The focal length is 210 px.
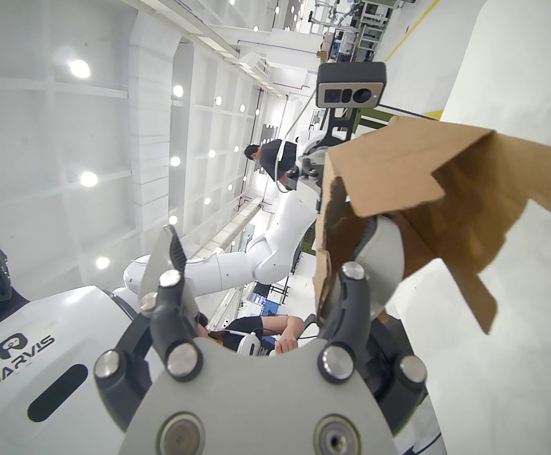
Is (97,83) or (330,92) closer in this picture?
(330,92)

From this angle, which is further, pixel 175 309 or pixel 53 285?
pixel 53 285

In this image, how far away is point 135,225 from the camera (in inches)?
157.93

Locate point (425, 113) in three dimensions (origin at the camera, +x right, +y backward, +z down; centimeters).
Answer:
(113.2, -143.2, -75.1)

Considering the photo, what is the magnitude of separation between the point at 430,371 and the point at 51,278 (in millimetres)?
4696

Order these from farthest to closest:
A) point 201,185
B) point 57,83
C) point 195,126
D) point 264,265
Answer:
point 201,185 → point 195,126 → point 57,83 → point 264,265

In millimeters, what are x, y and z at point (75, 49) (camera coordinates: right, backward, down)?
(-2658, -2505, -2278)

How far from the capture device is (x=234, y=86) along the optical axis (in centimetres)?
493.8

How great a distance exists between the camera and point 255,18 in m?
4.139

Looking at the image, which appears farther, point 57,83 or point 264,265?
point 57,83

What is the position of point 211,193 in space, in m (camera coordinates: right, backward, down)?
(-1.554, -5.364, -0.616)

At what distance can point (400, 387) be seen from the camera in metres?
0.063

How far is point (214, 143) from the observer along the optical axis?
4.982 m

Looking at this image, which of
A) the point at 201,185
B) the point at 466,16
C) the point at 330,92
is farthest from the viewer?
the point at 201,185

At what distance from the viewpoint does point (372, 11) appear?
259.3 centimetres

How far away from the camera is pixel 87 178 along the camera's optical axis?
124.52 inches

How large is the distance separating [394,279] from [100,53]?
14.550 feet

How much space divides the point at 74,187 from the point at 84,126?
0.937m

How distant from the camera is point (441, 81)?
1290mm

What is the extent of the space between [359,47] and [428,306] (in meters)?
4.059

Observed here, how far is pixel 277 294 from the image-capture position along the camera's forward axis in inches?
189.38

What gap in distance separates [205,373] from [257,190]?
608.3 cm

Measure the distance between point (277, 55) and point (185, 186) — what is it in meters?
3.165
